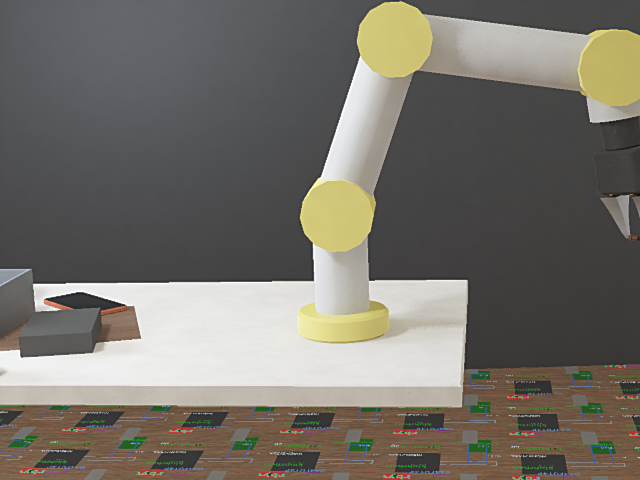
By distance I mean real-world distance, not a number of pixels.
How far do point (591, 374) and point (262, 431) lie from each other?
1.256m

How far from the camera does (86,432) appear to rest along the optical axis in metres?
3.803

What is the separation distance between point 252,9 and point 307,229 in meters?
2.619

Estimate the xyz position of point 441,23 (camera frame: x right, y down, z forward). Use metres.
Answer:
(0.166, -0.295, 1.590)

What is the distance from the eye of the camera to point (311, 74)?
4.146 m

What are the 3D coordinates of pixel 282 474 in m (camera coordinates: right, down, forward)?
(-0.109, 0.679, 3.377)

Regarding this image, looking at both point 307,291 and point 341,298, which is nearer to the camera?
point 341,298

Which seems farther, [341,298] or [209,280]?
[209,280]

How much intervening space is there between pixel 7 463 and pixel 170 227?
1094 mm

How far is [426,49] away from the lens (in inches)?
61.76

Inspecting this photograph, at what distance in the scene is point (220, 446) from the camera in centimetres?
362.5

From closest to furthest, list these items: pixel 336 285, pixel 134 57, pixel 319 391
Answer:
pixel 319 391
pixel 336 285
pixel 134 57

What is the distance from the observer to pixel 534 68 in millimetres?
1582

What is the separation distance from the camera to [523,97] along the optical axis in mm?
4136

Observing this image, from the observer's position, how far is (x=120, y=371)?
5.091 ft

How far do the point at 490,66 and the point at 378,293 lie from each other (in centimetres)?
49.9

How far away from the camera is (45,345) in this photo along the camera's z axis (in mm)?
1636
